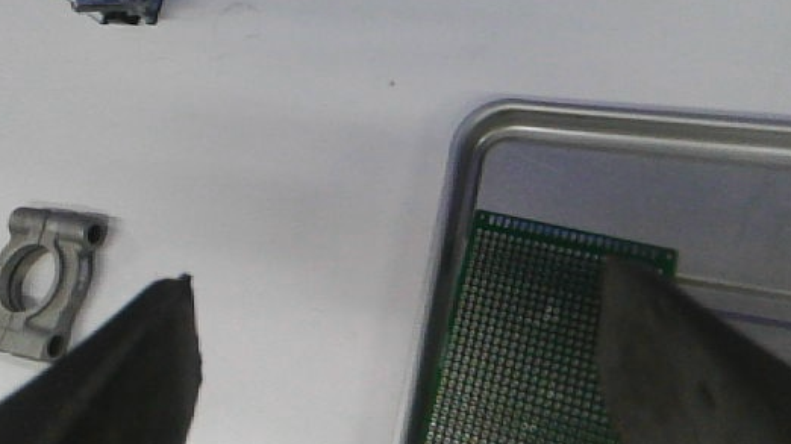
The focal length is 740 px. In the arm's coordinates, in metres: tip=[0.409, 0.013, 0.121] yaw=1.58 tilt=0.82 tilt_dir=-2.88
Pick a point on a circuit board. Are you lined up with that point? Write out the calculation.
Circuit board: at (517, 425)
Spot straight below the gripper: (506, 388)
Gap right in the picture ≈ 0.002 m
Gap up in the picture ≈ -0.010 m
Picture right, in the arm's axes = (cos(yaw), sin(yaw)) = (cos(1.58), sin(1.58)) = (-0.009, 1.000)
Picture up, in the arm's axes = (-sin(yaw), cos(yaw)) = (-1.000, -0.009)
Move = gap right × picture right + gap up × picture up = 0.002 × (-0.009, 1.000) + (-0.010) × (-1.000, -0.009) = (0.010, 0.002) m
Goal = tip + move = (0.409, 0.013) + (0.010, 0.002) = (0.419, 0.015) m
Distance to move = √(0.010² + 0.002²) = 0.010 m
Lined up (within 0.02 m)? 0.010 < 0.02, so yes
